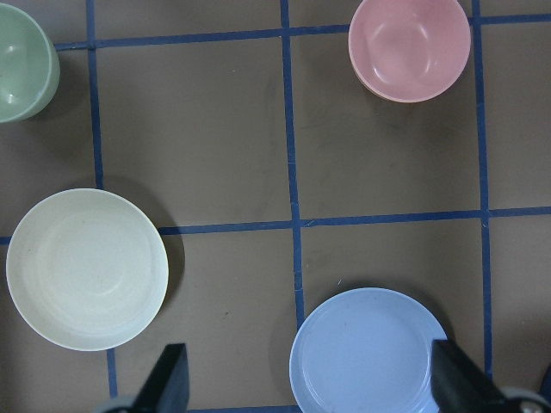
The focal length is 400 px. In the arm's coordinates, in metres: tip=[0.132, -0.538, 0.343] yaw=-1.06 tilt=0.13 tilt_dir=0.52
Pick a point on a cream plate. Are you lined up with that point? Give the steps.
Cream plate: at (86, 268)
Spot straight below the gripper: (290, 259)
Offset right in the image ~ -0.258 m
Offset up in the image ~ -0.007 m
Image right, in the arm's axes = (cos(yaw), sin(yaw)) = (cos(-1.06), sin(-1.06)) = (0.489, -0.872)
Image up, in the arm's axes = (-sin(yaw), cos(yaw)) = (0.872, 0.489)
Move = offset right * image right + offset up * image up = -0.258 * (0.489, -0.872) + (-0.007) * (0.872, 0.489) = (-0.132, 0.222) m
Goal = tip + move = (0.132, -0.538) + (-0.132, 0.222) = (0.000, -0.316) m
Distance to move = sqrt((-0.132)**2 + 0.222**2) = 0.258 m
Lined up (within 0.02 m)? 0.258 >= 0.02, so no
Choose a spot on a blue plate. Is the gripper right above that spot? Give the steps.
Blue plate: at (371, 353)
Spot straight below the gripper: (290, 259)
Offset right in the image ~ 0.101 m
Offset up in the image ~ -0.122 m
Image right, in the arm's axes = (cos(yaw), sin(yaw)) = (cos(-1.06), sin(-1.06)) = (0.489, -0.872)
Image up, in the arm's axes = (-sin(yaw), cos(yaw)) = (0.872, 0.489)
Move = offset right * image right + offset up * image up = 0.101 * (0.489, -0.872) + (-0.122) * (0.872, 0.489) = (-0.057, -0.148) m
Goal = tip + move = (0.132, -0.538) + (-0.057, -0.148) = (0.075, -0.686) m
Distance to move = sqrt((-0.057)**2 + (-0.148)**2) = 0.159 m
Lined up (within 0.02 m)? 0.159 >= 0.02, so no
